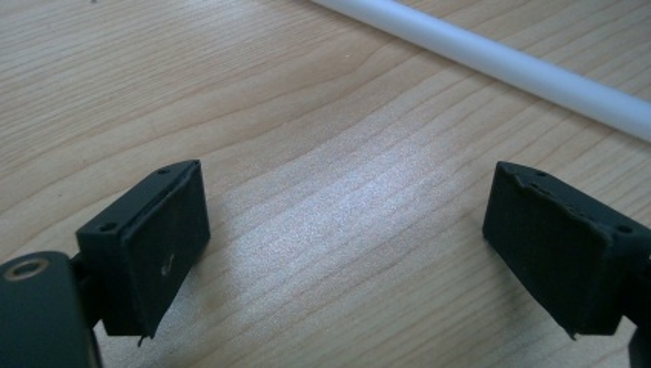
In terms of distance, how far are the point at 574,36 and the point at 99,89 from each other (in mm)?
189

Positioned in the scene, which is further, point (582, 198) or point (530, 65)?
point (530, 65)

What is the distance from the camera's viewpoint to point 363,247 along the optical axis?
0.099 meters

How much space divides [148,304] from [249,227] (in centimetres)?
4.0

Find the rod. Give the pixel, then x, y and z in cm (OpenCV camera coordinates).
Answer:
(492,62), at (6.3, -4.7, 12.6)

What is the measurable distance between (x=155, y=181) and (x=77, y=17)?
0.112 meters

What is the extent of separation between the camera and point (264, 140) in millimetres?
114

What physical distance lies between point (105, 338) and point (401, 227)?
0.283 ft

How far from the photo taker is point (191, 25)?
136 millimetres

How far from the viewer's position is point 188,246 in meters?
0.080

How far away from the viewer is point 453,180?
0.357 feet

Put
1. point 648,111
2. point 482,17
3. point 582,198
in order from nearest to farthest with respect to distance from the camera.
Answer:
point 582,198 < point 648,111 < point 482,17

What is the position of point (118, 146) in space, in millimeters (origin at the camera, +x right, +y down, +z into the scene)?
(-70, -13, 113)

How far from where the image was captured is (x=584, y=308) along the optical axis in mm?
61

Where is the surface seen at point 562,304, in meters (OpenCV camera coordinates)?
(0.048, 0.024, 0.066)

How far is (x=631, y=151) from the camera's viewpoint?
0.374 feet

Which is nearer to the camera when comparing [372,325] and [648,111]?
[372,325]

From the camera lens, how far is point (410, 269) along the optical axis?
97 mm
